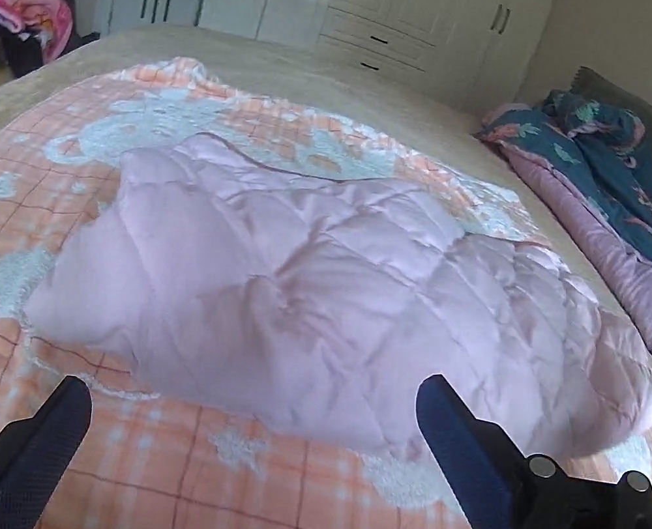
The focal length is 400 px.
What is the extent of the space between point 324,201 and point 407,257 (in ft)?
0.26

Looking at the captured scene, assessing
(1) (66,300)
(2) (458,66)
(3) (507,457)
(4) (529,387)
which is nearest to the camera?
(3) (507,457)

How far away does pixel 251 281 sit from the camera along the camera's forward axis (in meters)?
0.20

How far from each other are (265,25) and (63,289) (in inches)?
104.44

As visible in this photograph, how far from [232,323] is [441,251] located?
7.73 inches

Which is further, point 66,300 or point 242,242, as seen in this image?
point 242,242

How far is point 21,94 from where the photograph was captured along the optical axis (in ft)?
1.60

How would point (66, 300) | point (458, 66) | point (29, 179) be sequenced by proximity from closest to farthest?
point (66, 300), point (29, 179), point (458, 66)

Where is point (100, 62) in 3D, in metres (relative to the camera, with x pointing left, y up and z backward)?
(0.480, 0.462, -0.709)

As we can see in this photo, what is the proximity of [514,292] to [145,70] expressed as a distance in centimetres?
71.7

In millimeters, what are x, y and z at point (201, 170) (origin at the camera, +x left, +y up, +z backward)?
(91, 71, -282)

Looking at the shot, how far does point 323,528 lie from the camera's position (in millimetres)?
210

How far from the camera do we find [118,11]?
2.45 meters

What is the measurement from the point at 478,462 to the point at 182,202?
17.9 centimetres

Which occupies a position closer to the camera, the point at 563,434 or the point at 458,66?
the point at 563,434

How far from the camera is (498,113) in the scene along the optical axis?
5.009 feet

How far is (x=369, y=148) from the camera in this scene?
2.489 feet

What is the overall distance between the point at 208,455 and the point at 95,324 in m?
0.12

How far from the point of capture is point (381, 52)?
245.0 centimetres

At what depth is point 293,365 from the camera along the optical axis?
179 mm

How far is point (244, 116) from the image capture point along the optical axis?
26.60 inches

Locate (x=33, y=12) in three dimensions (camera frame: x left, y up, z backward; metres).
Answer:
(1.334, 1.265, -1.264)

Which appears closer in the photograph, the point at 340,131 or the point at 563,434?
the point at 563,434
